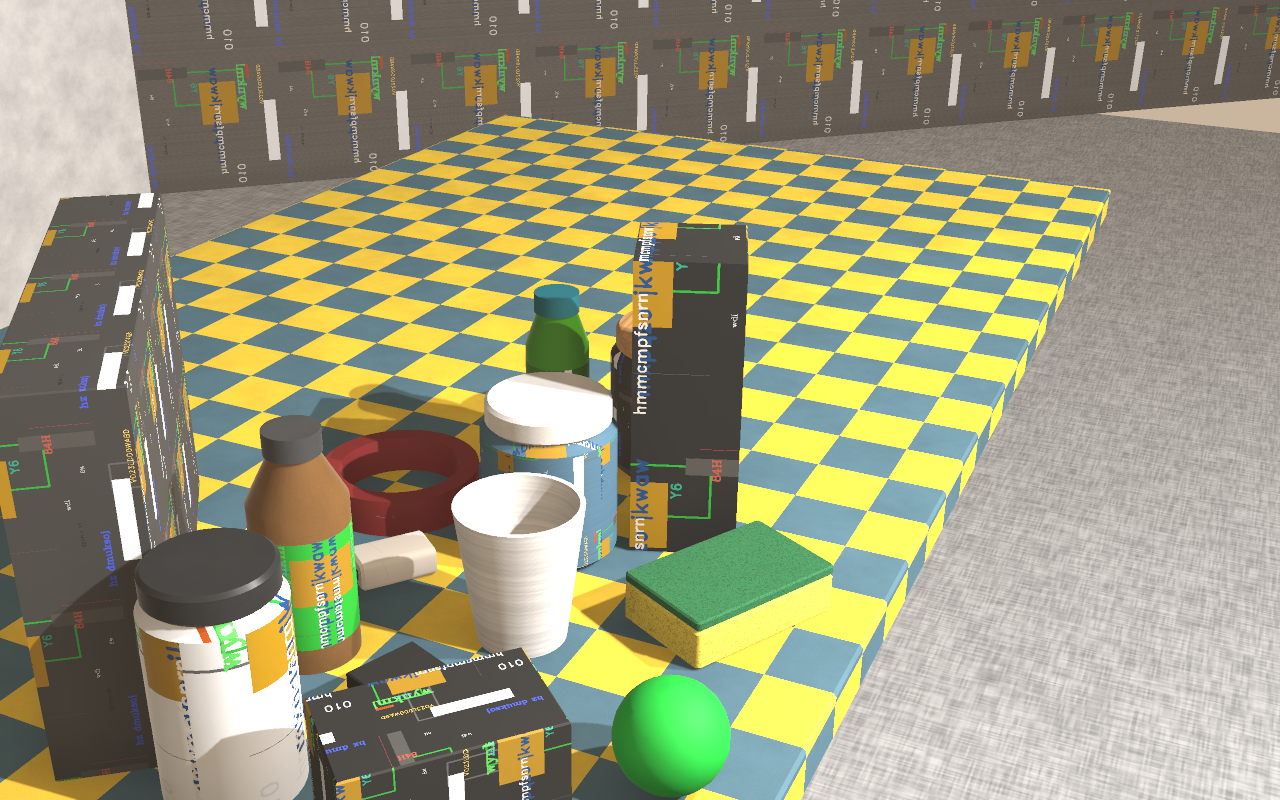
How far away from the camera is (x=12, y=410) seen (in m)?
0.583

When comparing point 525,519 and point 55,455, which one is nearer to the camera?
point 55,455

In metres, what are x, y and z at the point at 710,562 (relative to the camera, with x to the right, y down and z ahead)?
(0.039, 0.090, 0.788)

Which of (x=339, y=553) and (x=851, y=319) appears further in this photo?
(x=851, y=319)

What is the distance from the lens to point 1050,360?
289.6 centimetres

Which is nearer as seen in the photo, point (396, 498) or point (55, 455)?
point (55, 455)

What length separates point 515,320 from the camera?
1.198 metres

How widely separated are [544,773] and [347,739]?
8.0 centimetres

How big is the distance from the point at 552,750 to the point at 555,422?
25.5cm

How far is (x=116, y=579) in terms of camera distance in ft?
2.050

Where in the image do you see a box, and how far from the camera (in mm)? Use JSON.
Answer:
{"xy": [686, 382], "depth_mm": 808}

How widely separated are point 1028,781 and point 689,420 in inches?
42.88

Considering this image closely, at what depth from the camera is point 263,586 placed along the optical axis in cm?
59.6

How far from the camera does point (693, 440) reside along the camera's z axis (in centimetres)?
82.4

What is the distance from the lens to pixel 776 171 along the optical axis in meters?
1.633

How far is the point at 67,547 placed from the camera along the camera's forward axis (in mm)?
613

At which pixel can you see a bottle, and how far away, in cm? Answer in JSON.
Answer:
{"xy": [309, 539], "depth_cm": 70.7}

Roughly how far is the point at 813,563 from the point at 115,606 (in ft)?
1.200

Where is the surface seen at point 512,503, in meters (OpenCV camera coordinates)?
(-0.070, 0.057, 0.776)
